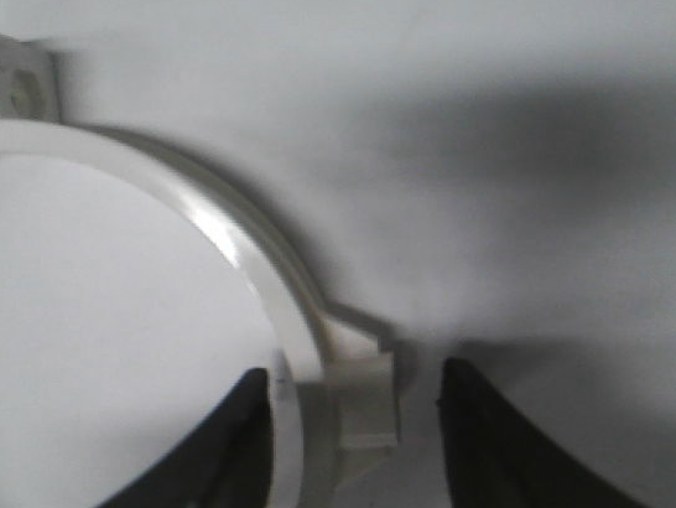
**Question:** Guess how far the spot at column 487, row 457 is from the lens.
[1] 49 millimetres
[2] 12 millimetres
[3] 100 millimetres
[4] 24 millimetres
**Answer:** [3]

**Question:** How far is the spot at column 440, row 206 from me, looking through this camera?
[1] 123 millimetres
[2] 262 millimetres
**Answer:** [1]

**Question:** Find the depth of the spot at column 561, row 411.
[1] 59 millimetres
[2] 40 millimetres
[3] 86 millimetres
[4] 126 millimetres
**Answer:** [4]

